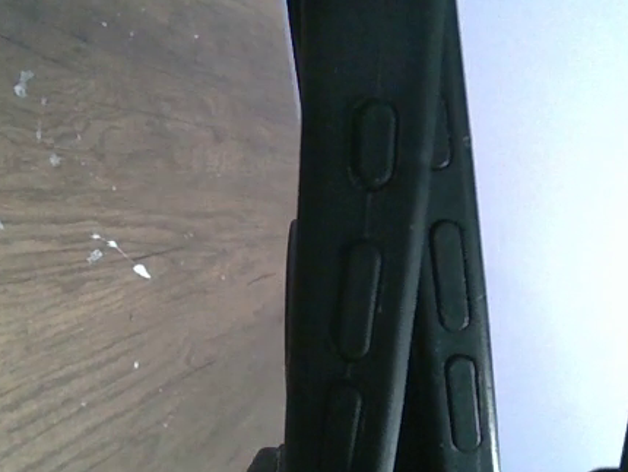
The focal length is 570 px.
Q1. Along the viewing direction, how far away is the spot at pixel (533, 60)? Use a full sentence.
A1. From the lens, the spot at pixel (533, 60) is about 0.765 meters away.

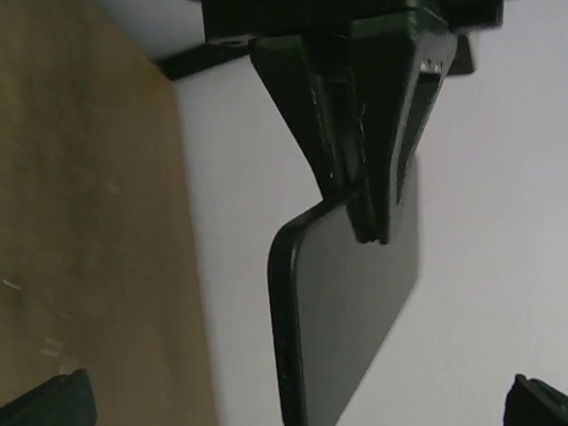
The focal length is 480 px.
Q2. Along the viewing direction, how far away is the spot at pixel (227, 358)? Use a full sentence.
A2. From the lens, the spot at pixel (227, 358) is about 0.601 meters away.

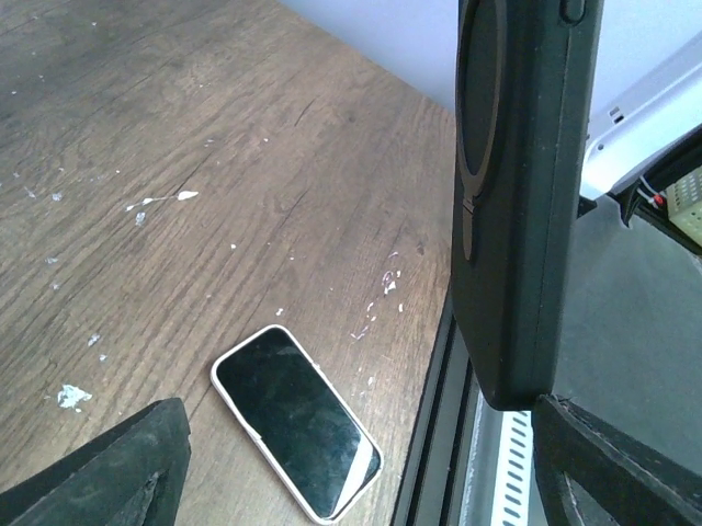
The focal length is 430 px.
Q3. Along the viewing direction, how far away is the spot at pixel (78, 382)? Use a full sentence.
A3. From the lens, the spot at pixel (78, 382) is about 0.302 meters away.

